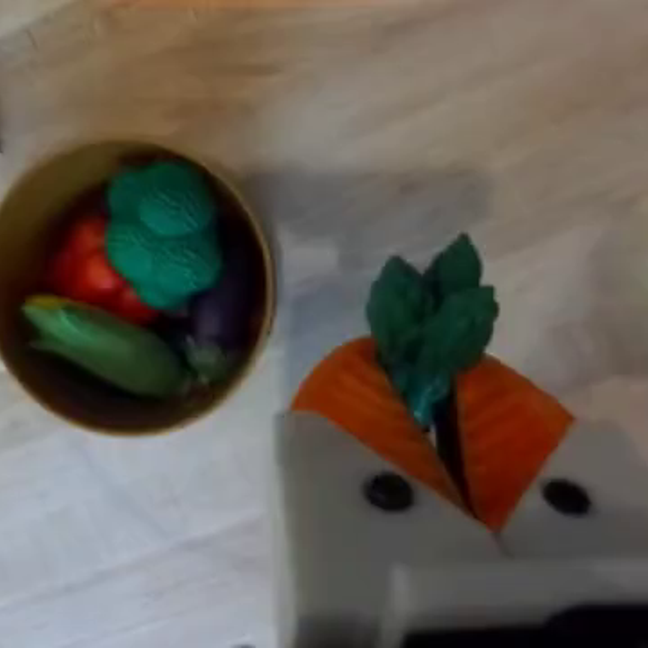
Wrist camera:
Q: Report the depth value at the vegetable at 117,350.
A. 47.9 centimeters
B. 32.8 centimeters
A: B. 32.8 centimeters
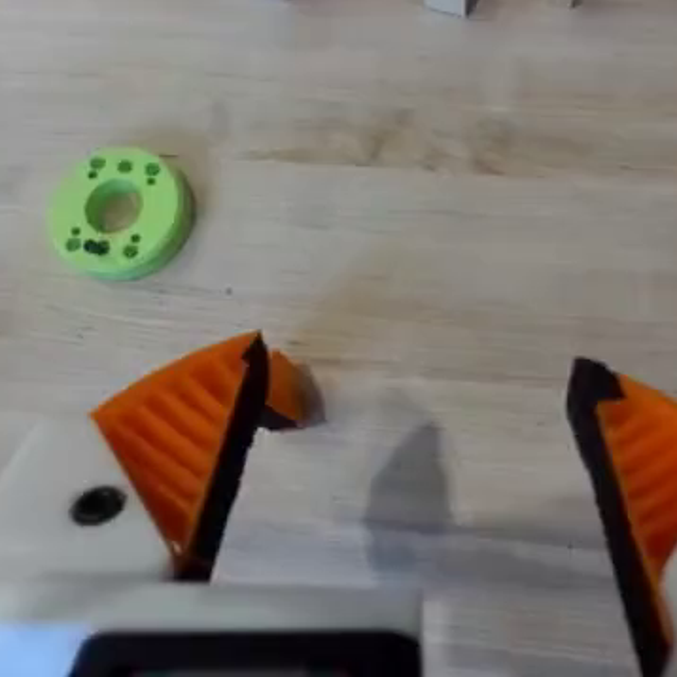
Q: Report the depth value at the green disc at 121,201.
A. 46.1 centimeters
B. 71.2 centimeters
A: A. 46.1 centimeters
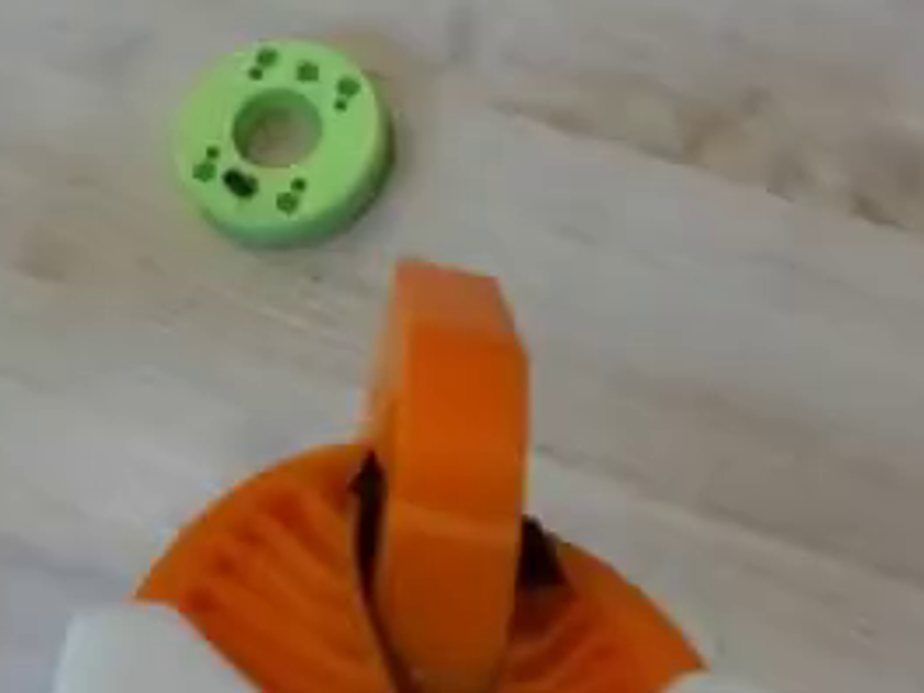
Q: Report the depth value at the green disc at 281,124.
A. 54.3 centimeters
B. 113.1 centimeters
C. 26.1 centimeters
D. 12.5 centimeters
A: A. 54.3 centimeters
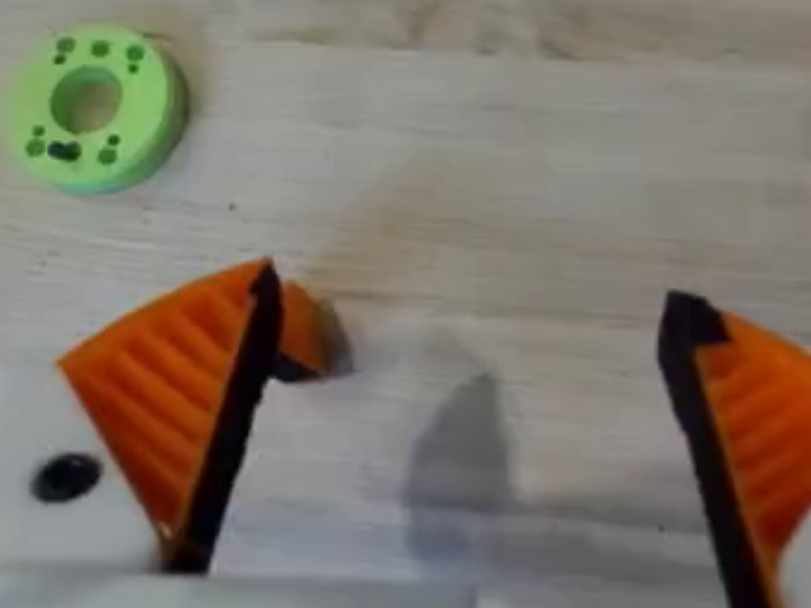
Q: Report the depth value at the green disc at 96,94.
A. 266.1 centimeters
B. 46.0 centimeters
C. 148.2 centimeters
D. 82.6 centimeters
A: B. 46.0 centimeters
